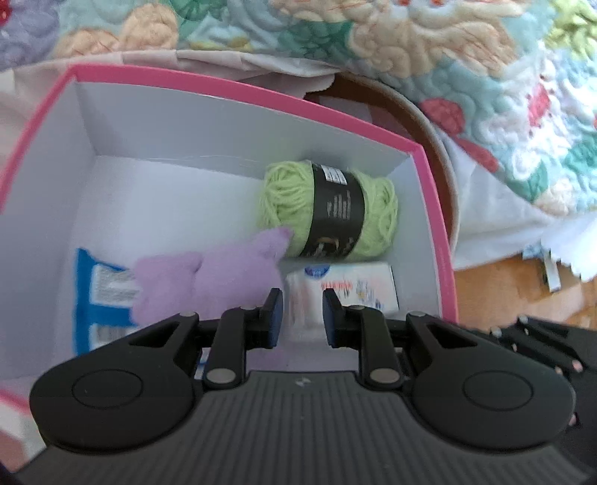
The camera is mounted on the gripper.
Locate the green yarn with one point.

328,209

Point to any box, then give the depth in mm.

238,89, 163 millimetres

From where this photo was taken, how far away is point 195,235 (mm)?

Estimated at 221 millimetres.

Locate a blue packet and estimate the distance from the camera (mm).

100,298, 149 millimetres

